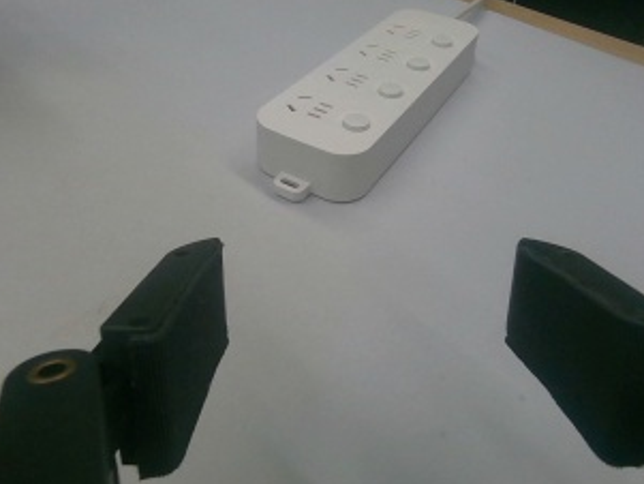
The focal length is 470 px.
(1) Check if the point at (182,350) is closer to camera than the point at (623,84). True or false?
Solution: true
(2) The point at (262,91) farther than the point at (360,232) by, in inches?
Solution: 3.5 inches
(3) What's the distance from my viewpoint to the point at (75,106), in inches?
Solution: 11.8 inches
